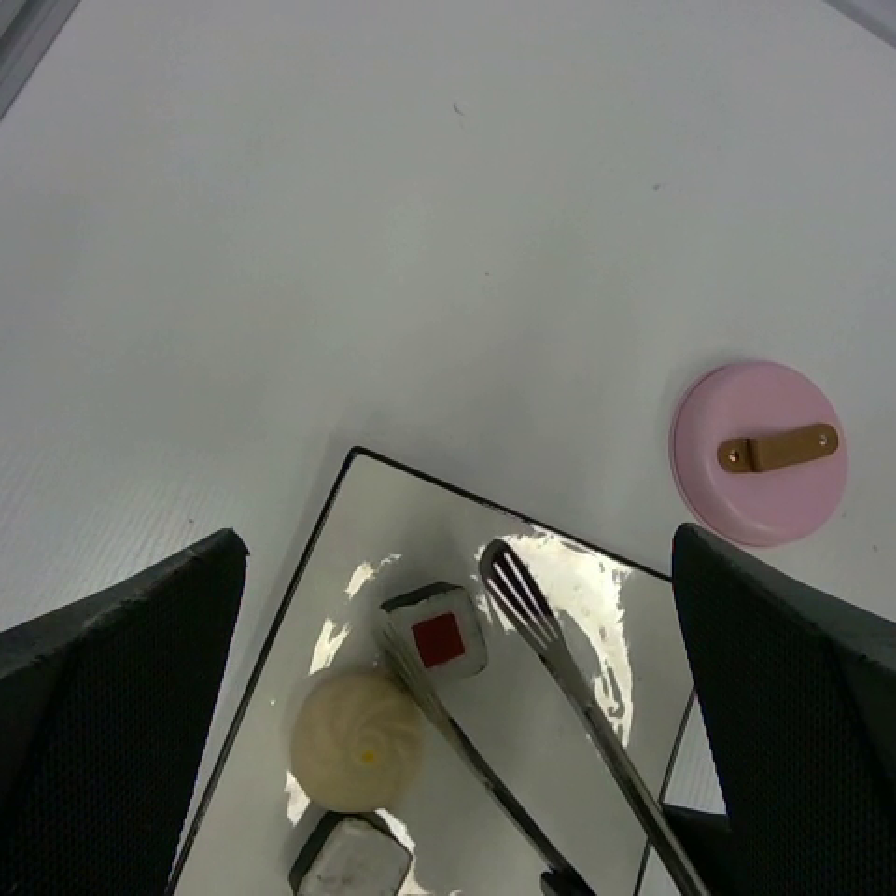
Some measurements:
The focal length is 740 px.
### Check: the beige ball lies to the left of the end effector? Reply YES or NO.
YES

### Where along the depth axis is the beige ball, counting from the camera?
12.3 inches

